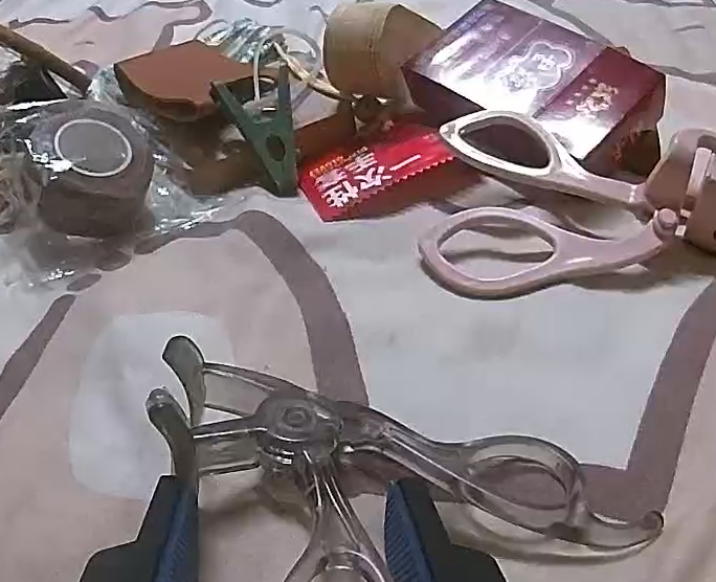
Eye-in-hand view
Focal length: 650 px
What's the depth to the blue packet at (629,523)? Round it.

I can't see the blue packet here.

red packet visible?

Yes.

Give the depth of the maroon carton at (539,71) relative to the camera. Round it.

9 inches from the camera.

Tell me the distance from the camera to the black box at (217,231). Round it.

I don't see a black box.

